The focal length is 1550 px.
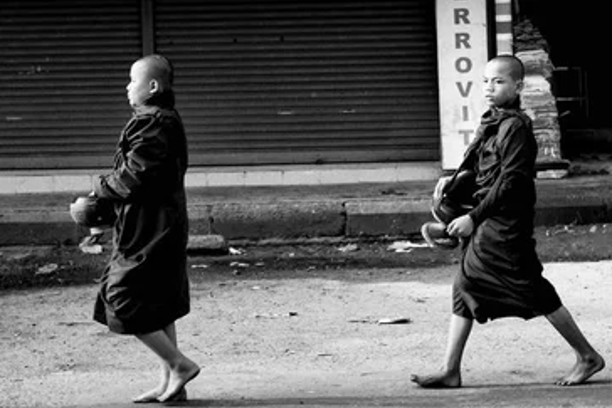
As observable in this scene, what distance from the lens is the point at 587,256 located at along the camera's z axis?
11592 millimetres

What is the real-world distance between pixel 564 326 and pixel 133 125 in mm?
2201

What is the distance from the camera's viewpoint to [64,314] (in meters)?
9.60

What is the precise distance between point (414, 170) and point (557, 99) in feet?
5.54

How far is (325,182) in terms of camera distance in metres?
14.6

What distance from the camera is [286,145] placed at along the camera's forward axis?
48.6 ft

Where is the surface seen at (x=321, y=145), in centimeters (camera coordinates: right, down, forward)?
(15, -56, 1481)

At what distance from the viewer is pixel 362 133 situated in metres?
14.8

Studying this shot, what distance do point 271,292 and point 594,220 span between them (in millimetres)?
3681

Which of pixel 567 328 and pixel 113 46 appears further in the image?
pixel 113 46

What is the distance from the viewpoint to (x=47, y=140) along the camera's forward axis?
582 inches

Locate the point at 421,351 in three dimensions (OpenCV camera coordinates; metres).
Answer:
(0.61, 0.79, 8.30)

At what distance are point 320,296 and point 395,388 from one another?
9.20 feet

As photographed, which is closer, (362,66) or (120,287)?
(120,287)

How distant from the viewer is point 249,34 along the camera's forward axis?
1460cm

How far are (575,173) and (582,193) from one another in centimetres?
159

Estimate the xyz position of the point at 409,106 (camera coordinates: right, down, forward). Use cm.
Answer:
(99, -93, 1477)

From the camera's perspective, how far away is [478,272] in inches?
283

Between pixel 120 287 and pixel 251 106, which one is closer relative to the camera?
pixel 120 287

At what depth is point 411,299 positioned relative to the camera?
32.6ft

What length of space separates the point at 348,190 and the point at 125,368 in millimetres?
6239
